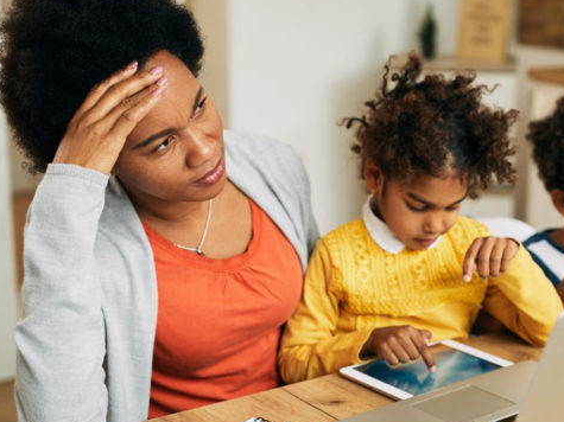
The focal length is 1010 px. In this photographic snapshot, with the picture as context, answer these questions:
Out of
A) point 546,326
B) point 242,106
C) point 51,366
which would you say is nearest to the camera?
point 51,366

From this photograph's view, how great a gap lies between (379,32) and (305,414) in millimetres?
3489

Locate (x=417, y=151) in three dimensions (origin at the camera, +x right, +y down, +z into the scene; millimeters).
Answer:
(203, -90, 1506)

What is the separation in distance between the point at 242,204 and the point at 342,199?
9.91ft

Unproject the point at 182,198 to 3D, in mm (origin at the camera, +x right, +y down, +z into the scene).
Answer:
(-141, -18, 1443)

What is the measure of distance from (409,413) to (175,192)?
45 centimetres

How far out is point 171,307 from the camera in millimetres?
1465

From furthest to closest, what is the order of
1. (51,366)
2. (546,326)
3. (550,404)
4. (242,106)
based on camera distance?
(242,106) > (546,326) > (51,366) > (550,404)

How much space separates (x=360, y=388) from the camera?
137 cm

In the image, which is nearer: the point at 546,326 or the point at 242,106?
the point at 546,326

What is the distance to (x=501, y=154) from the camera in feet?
5.16

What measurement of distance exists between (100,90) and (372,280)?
524 mm

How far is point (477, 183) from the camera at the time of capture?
1605 mm

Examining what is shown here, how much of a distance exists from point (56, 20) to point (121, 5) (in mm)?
94

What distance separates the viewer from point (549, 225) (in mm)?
4036

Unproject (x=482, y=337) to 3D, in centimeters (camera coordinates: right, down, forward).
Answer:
(32, 20, 158)

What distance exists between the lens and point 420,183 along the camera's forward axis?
1.52 metres

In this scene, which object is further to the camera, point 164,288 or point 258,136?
point 258,136

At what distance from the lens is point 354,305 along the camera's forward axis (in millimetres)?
1601

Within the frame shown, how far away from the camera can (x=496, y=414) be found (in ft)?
4.09

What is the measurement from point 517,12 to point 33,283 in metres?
3.97

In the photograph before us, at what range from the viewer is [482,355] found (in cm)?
148
